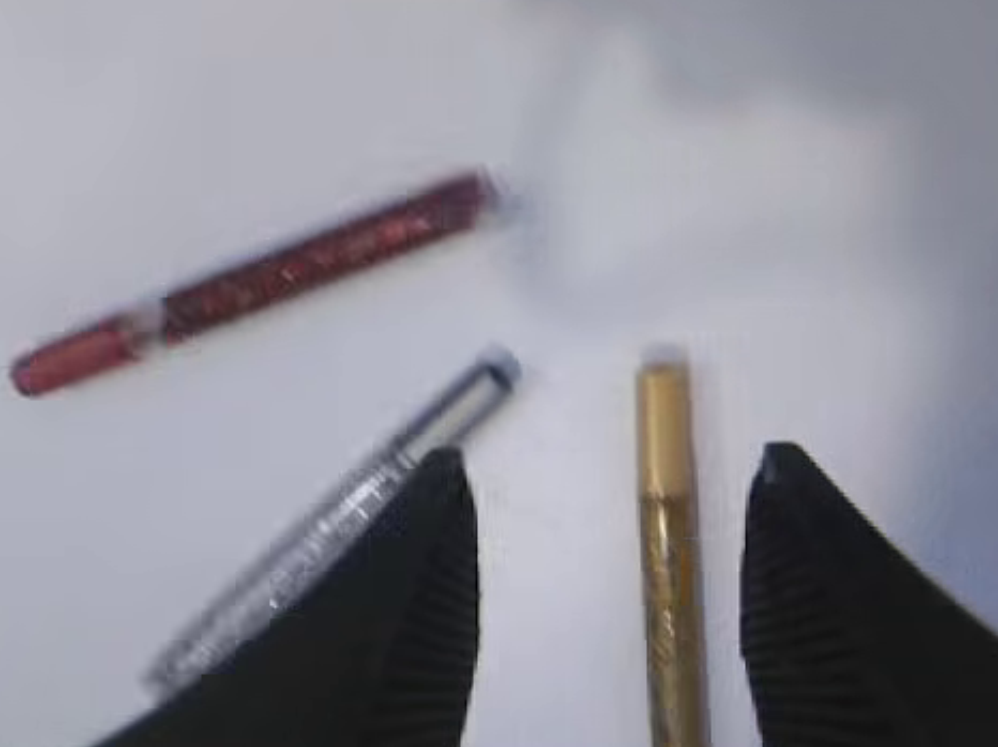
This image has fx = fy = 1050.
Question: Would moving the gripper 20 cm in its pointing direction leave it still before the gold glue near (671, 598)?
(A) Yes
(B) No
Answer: B

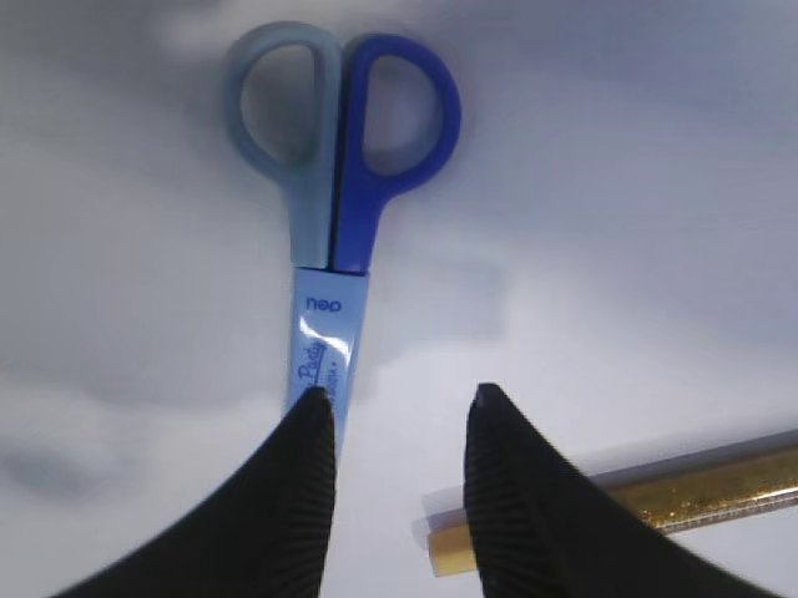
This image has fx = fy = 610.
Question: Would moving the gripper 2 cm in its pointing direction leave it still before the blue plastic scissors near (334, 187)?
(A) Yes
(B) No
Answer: A

